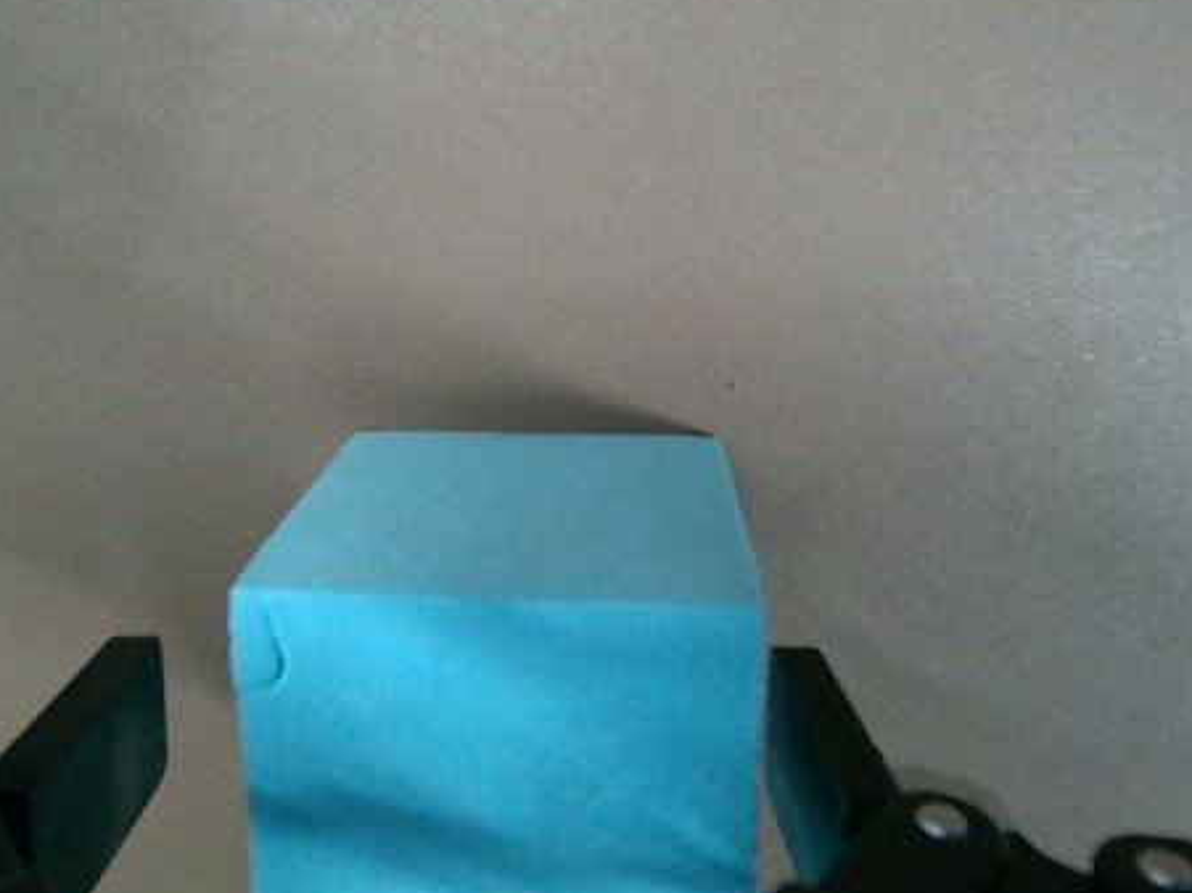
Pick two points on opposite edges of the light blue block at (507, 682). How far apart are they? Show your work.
Real span ≈ 6.1 cm
Endpoints: (236, 682), (762, 682)
Span in the image = 762 − 236 = 526 px
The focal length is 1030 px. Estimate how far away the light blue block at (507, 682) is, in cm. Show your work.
Distance = focal length × real span / span in the image = 1030 × 6.1 / 526 = 11.9 cm
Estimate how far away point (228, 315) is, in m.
0.175
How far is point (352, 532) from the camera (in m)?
0.133
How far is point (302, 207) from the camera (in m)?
0.170
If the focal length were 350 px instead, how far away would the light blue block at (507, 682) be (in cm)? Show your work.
Distance = focal length × real span / span in the image = 350 × 6.1 / 526 = 4.1 cm
